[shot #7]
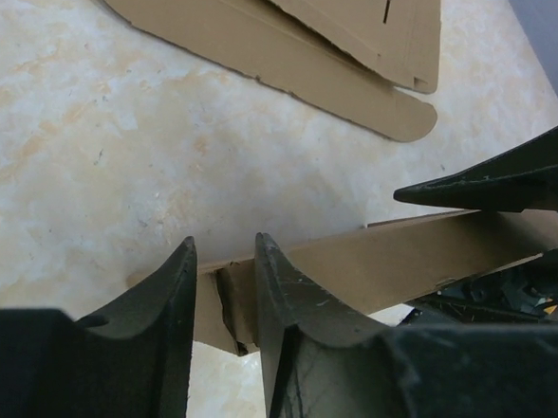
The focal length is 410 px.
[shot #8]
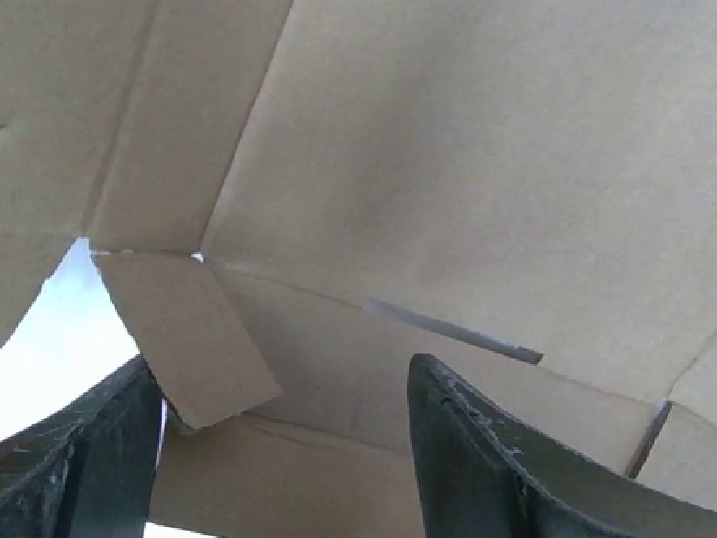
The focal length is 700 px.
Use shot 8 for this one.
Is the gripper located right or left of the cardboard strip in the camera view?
right
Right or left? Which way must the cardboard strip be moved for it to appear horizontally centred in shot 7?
right
